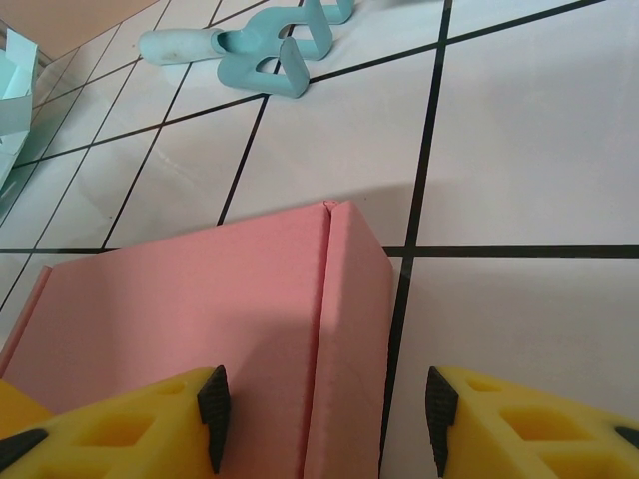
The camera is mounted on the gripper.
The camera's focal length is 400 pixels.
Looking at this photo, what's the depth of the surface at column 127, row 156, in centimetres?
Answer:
28.7 centimetres
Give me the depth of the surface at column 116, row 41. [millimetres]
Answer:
439 millimetres
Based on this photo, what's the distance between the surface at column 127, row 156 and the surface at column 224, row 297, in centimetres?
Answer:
22.8 centimetres
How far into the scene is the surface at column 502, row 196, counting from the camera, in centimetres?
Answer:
12.6 centimetres
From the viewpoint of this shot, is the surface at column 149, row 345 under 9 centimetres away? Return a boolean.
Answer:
false
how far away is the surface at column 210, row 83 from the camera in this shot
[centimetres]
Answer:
27.0 centimetres
